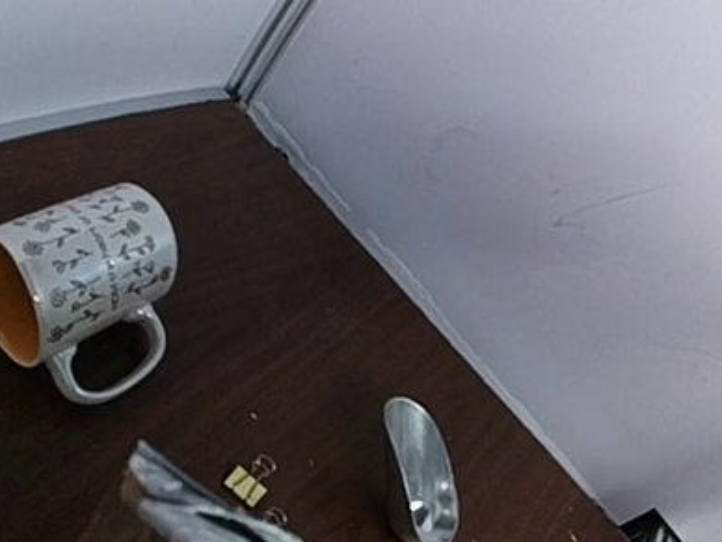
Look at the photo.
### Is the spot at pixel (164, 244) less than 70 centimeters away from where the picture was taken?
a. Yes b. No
a.

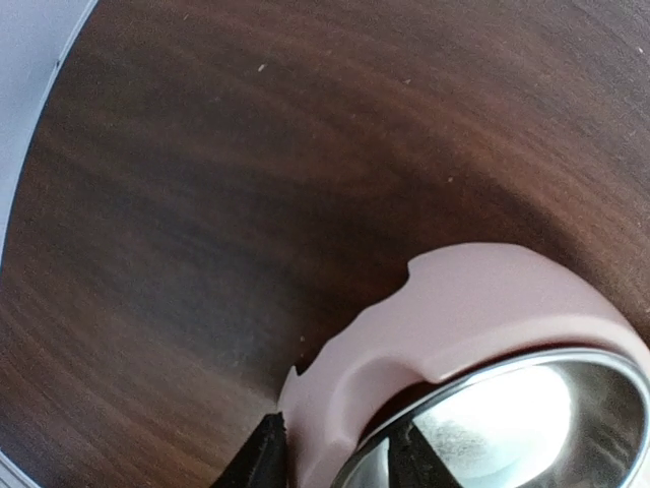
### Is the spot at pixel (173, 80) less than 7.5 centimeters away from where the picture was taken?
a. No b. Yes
a.

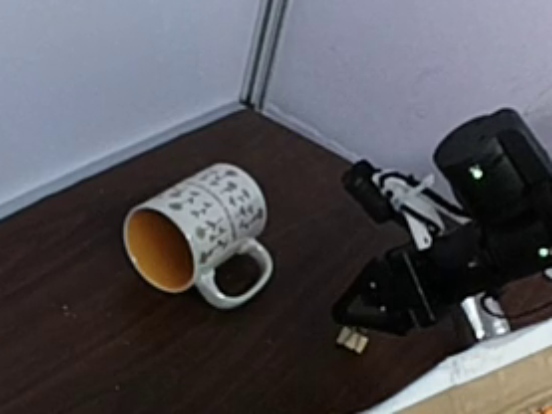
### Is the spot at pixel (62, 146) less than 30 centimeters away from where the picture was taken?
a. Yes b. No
b.

